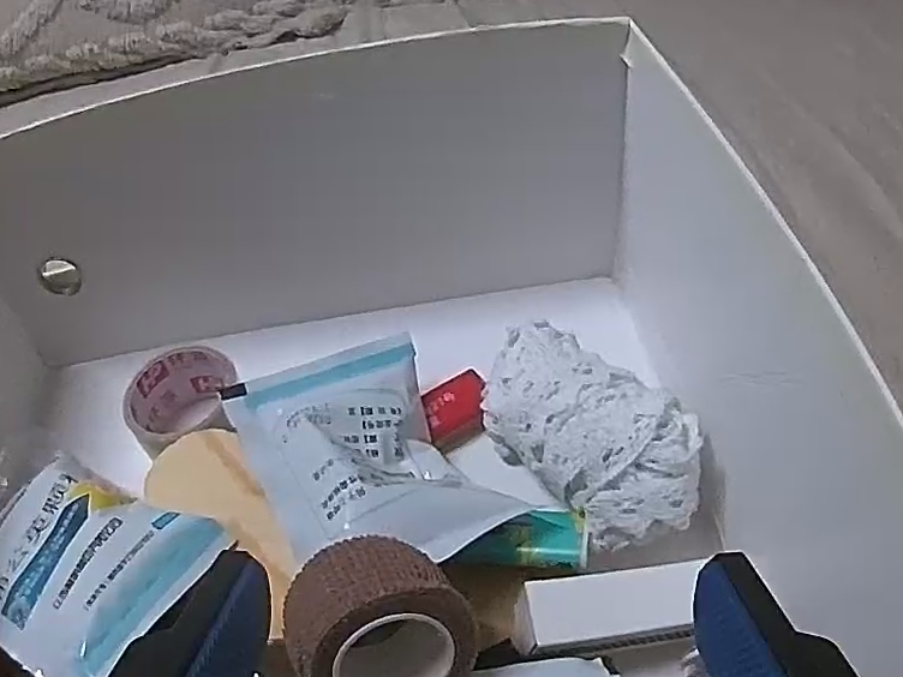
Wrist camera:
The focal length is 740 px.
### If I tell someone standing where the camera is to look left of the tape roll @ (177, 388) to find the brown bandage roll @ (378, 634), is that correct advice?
no

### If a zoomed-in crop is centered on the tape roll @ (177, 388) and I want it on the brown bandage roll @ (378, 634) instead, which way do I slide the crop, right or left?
right

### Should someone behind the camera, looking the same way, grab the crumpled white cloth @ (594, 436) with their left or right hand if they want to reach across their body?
left

